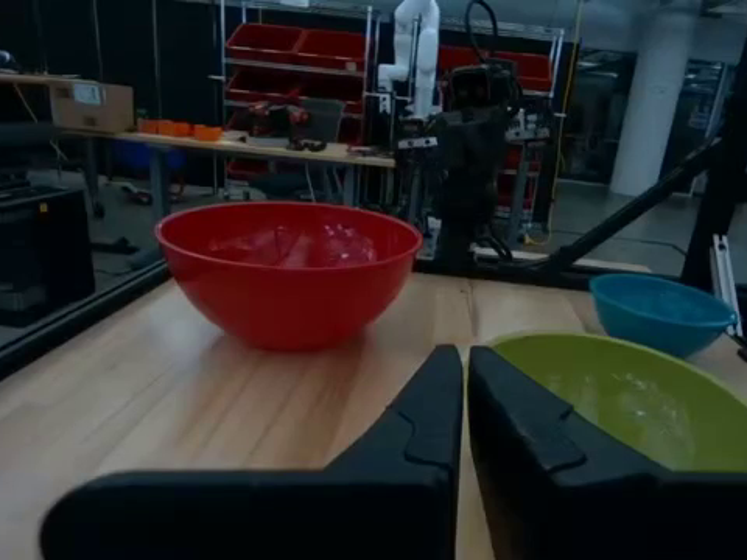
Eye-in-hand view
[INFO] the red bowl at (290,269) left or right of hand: left
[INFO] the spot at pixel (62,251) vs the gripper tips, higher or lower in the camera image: higher
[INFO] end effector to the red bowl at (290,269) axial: 28.7 cm
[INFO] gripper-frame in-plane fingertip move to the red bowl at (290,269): left 12.1 cm, down 7.1 cm
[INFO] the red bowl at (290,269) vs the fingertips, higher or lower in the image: higher
